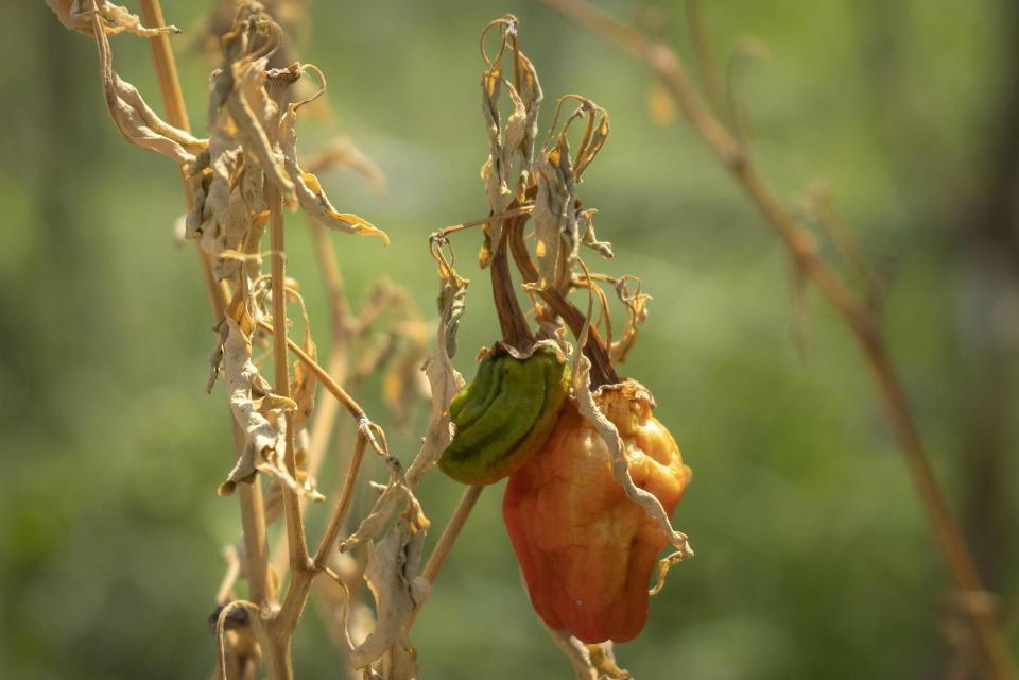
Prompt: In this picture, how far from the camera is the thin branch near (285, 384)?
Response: 29 centimeters

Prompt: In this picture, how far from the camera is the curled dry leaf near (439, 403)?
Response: 29 centimeters

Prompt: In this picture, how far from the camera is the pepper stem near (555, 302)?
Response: 31 centimeters

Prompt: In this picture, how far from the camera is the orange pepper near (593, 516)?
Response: 31 centimeters

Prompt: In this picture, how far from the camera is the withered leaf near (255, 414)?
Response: 28 centimeters

